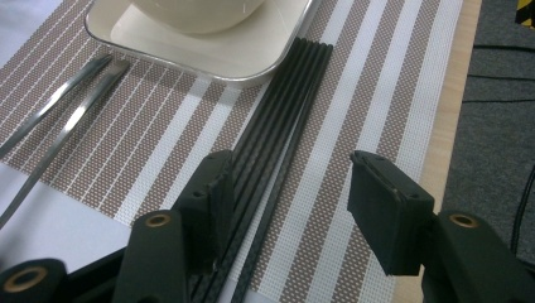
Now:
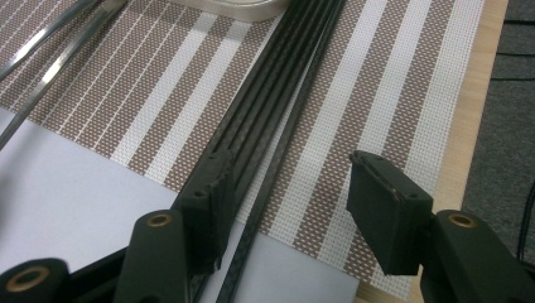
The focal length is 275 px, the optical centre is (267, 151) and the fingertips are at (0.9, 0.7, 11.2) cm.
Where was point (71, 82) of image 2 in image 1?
[77, 144]
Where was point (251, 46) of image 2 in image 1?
[241, 110]
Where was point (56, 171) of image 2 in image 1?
[63, 230]
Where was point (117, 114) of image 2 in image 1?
[120, 175]
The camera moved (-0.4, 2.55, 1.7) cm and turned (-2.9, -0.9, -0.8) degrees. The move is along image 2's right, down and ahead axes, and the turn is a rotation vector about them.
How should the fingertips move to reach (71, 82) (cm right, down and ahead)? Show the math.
Match in image 1: (77, 144)
Lens distortion: small
Corrected for the turn = (77, 144) rotated by (2.9, 0.9, 0.8) degrees = (83, 128)
Disparity in y = 128 - 82 = 46 px
Pixels from centre = 128 - 151 = -23 px
Depth = (focal length · move down - pixels from centre · move ahead) / disparity = (275 · 2.55 - (-23) · 1.7) / 46 = (701.25 - (-39.1)) / 46 = 740.35 / 46 = 16.1 cm
Right of the camera = (x - centre x) · depth / focal length = (71 - 267) · 16.1 / 275 = -11.5 cm
Down from the camera = (y - centre y) · depth / focal length = (82 - 151) · 16.1 / 275 = -4.0 cm
From the fingertips = (right, down, depth) - fingertips = (-11.5, -4.0, 16.1) - (0.9, 0.7, 11.2) = (-12.4, -4.7, 4.9) cm
Between the fingers? no
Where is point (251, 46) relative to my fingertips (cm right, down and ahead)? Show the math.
Match in image 1: (241, 110)
Lens distortion: small
Corrected for the turn = (241, 110) rotated by (2.9, 0.9, 0.8) degrees = (246, 95)
Disparity in y = 95 - 46 = 49 px
Pixels from centre = 95 - 151 = -56 px
Depth = (focal length · move down - pixels from centre · move ahead) / disparity = (275 · 2.55 - (-56) · 1.7) / 49 = (701.25 - (-95.2)) / 49 = 796.45 / 49 = 16.3 cm
Right of the camera = (x - centre x) · depth / focal length = (251 - 267) · 16.3 / 275 = -0.9 cm
Down from the camera = (y - centre y) · depth / focal length = (46 - 151) · 16.3 / 275 = -6.2 cm
From the fingertips = (right, down, depth) - fingertips = (-0.9, -6.2, 16.3) - (0.9, 0.7, 11.2) = (-1.8, -6.9, 5.1) cm
Between the fingers? no
